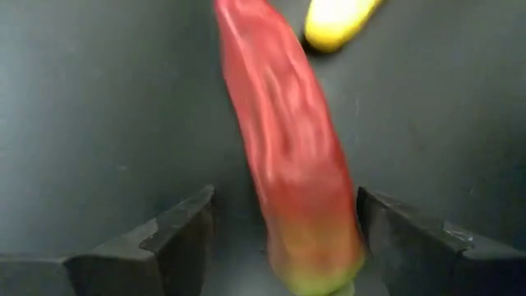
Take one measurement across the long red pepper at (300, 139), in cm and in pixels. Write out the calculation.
Real size ≈ 3.5 cm
Opposite edges: (245, 154), (335, 131)
Apparent size = √((335 − 245)² + (154 − 131)²) = 93 px
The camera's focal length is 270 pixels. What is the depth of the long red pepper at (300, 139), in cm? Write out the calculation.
Distance = focal length × real size / apparent size = 270 × 3.5 / 93 = 10.2 cm
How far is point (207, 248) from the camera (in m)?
0.091
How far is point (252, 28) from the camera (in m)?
0.098
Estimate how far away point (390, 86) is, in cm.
13.5
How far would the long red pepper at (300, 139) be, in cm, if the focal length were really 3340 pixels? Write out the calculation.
Distance = focal length × real size / apparent size = 3340 × 3.5 / 93 = 125.7 cm
